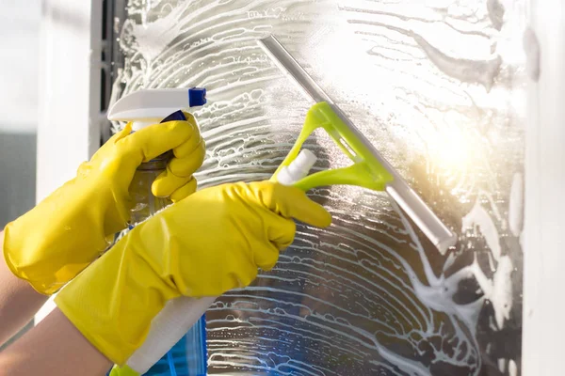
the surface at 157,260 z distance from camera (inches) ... 30.1
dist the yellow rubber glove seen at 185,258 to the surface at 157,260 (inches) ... 1.0
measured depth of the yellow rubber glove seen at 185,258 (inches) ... 30.1
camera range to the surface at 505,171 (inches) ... 32.1
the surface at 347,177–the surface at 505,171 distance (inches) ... 6.8
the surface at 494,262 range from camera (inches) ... 32.1
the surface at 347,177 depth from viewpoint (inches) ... 30.3
